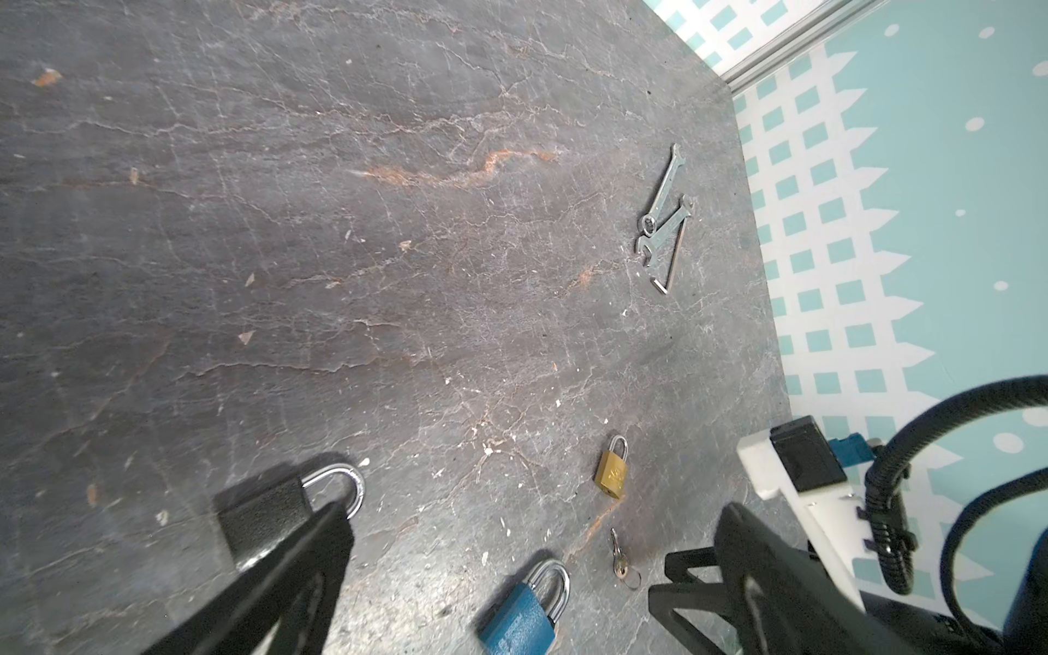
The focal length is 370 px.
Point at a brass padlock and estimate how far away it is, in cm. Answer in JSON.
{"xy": [613, 467], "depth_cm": 27.6}
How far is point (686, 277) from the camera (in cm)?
41.9
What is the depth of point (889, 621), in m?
0.19
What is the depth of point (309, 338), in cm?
17.7
